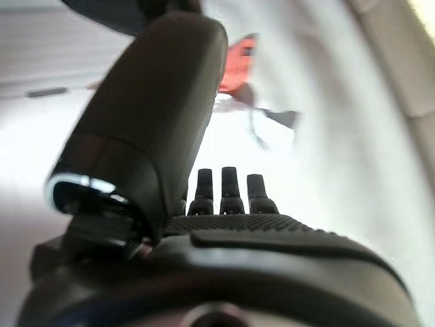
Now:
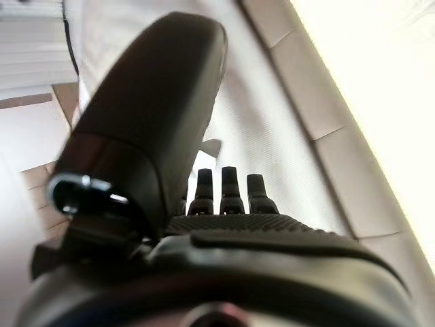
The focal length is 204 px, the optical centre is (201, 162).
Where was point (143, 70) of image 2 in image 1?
on the gripper
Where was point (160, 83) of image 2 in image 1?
on the gripper
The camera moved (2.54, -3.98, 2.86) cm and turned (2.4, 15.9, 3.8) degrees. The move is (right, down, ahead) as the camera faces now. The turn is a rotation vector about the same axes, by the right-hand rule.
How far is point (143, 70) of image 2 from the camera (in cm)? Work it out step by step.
In image 1: it moves with the camera, so can't triangulate
Depth by eye ≈ 6.2 cm
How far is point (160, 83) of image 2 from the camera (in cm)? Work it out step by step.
In image 1: it moves with the camera, so can't triangulate
Depth by eye ≈ 6.1 cm
